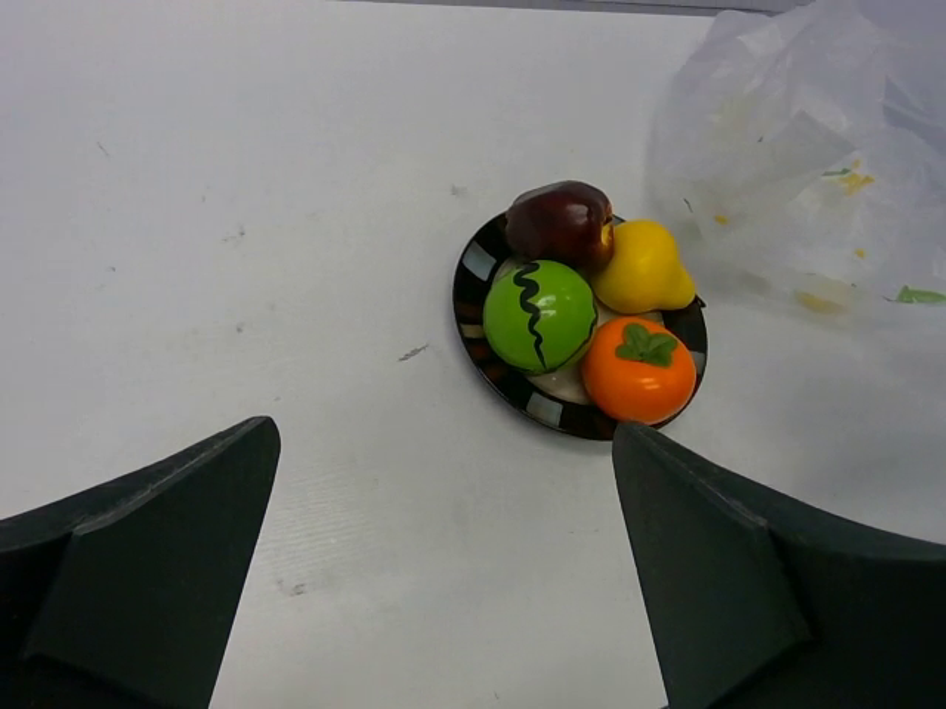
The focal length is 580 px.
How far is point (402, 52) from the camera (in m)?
0.593
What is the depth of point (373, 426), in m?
0.416
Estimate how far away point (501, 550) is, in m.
0.398
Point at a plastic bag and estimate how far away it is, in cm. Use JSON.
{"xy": [807, 135], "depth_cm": 53.7}
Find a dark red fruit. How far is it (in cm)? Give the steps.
Position in the image: (560, 222)
Opposite edges: (505, 222), (612, 227)
Apparent span = sqrt((612 - 505)^2 + (227 - 222)^2) = 107 px
Real span: about 8.0 cm
Distance from the camera = focal length * real span / apparent span = 580 * 8.0 / 107 = 43.4 cm
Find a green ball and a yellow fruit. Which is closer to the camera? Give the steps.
Green ball: pixel (538, 313), depth: about 38.6 cm
Yellow fruit: pixel (642, 268), depth: about 44.6 cm
Depths: 38.6 < 44.6
Closer to the camera: green ball
